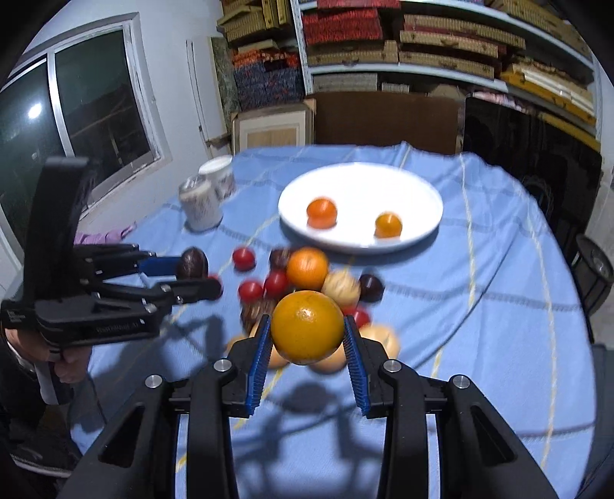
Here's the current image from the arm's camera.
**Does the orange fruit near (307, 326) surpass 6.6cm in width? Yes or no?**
no

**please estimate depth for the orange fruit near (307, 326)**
10.1cm

